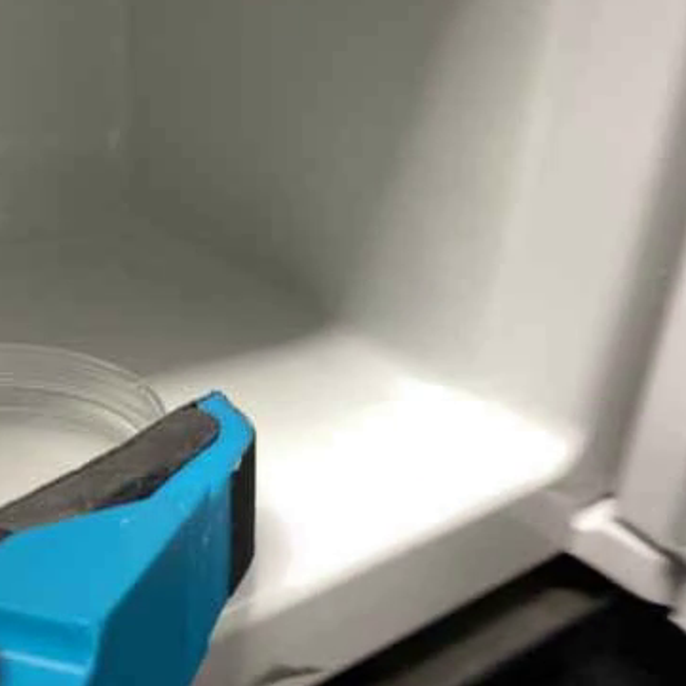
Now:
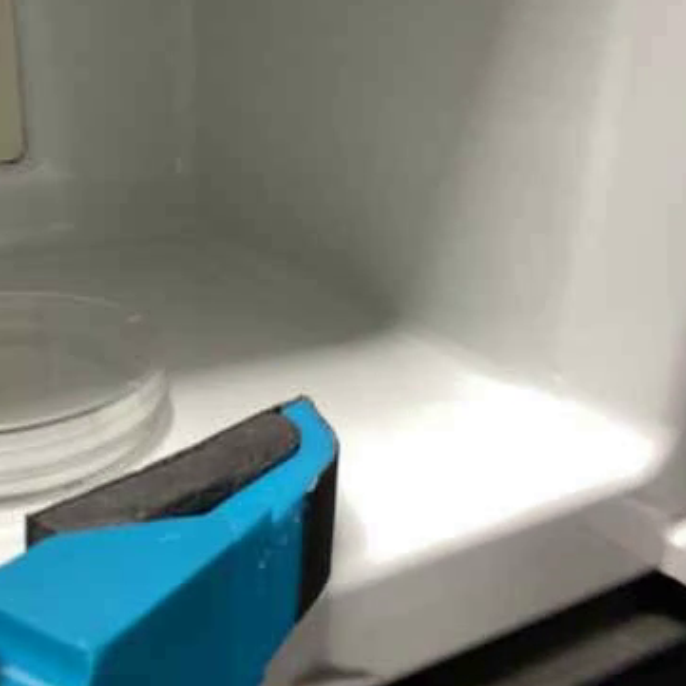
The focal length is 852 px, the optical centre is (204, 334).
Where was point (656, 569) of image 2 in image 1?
[565, 551]
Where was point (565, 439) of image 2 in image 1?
[488, 439]
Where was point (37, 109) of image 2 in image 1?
out of view
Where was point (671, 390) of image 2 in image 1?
[583, 395]
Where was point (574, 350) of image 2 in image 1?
[496, 355]
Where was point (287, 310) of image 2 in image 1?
[225, 306]
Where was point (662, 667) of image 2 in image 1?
[570, 639]
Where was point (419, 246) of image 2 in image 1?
[351, 248]
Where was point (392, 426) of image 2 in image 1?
[332, 428]
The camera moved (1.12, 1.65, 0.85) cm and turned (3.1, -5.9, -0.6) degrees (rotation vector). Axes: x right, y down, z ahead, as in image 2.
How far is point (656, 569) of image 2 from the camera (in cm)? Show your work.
Same point in image 1: (565, 551)
Lens distortion: small
With the camera's turn undone = (565, 551) rotated by (-3.1, 5.9, 0.6) degrees = (678, 618)
Shift in y = 618 - 569 = 49 px
Pixels from centre = 618 - 334 = 284 px
Depth = (focal length * move down - pixels from centre * move ahead) / shift = (852 * 1.65 - 284 * 0.85) / 49 = (1405.8 - 241.4) / 49 = 1164.4 / 49 = 23.8 cm
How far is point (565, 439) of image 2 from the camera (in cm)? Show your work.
Same point in image 1: (488, 439)
Lens distortion: small
With the camera's turn undone = (488, 439) rotated by (-3.1, 5.9, 0.6) degrees = (591, 495)
Shift in y = 495 - 439 = 56 px
Pixels from centre = 495 - 334 = 161 px
Depth = (focal length * move down - pixels from centre * move ahead) / shift = (852 * 1.65 - 161 * 0.85) / 56 = (1405.8 - 136.85) / 56 = 1268.95 / 56 = 22.7 cm
